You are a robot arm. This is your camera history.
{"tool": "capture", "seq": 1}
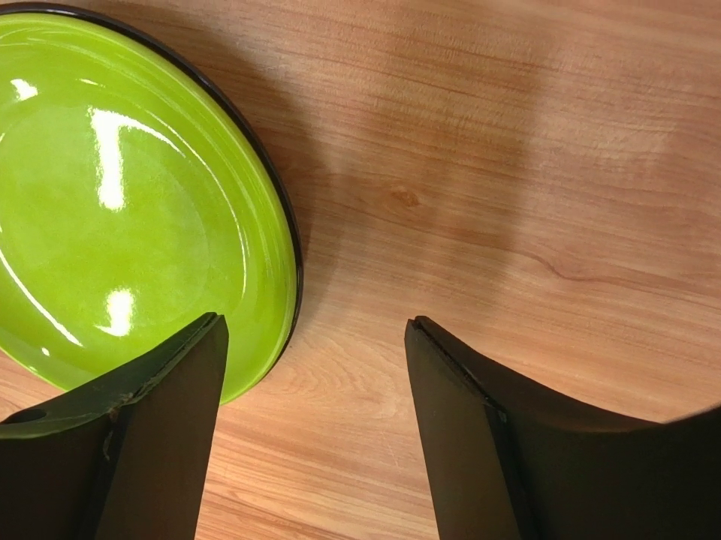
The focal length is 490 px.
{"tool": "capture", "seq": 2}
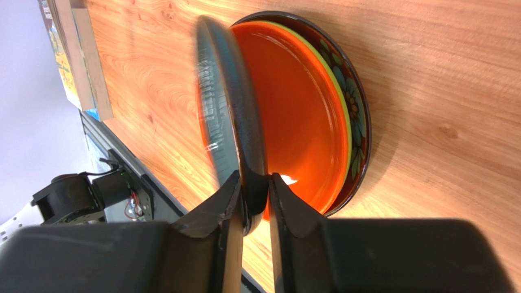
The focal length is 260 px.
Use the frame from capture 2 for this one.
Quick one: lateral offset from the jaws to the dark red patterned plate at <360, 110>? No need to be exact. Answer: right by 2 inches
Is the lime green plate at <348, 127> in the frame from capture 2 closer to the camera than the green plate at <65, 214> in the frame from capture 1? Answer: yes
